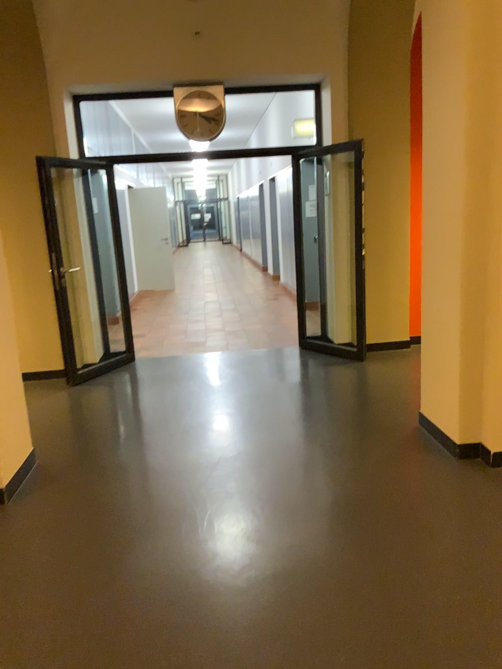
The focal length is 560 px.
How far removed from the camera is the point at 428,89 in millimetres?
3166

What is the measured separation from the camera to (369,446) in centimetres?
341

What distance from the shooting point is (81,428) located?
3.99 m

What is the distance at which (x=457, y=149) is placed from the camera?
9.31ft

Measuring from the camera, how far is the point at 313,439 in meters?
3.58

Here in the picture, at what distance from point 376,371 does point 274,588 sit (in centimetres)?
299

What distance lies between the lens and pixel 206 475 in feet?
10.4

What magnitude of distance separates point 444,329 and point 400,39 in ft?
7.87

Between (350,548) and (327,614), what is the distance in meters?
0.41

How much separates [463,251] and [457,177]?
14.8 inches

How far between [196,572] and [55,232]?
345 cm

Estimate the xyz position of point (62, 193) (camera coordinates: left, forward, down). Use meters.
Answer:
(1.66, 4.93, -1.19)

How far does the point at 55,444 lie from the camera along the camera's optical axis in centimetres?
371

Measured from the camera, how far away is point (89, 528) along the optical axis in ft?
8.79

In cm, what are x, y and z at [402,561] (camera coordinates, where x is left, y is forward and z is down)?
(-62, 228, 96)

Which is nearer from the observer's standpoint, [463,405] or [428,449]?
[463,405]

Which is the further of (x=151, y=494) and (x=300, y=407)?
(x=300, y=407)

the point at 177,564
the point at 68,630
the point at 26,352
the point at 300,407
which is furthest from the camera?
the point at 26,352

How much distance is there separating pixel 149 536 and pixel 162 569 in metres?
0.28

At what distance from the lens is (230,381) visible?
492cm

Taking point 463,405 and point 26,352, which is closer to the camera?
point 463,405

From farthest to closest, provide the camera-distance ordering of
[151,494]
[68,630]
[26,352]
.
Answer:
[26,352]
[151,494]
[68,630]

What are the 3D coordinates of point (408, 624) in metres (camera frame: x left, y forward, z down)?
(-0.55, 1.94, 1.04)
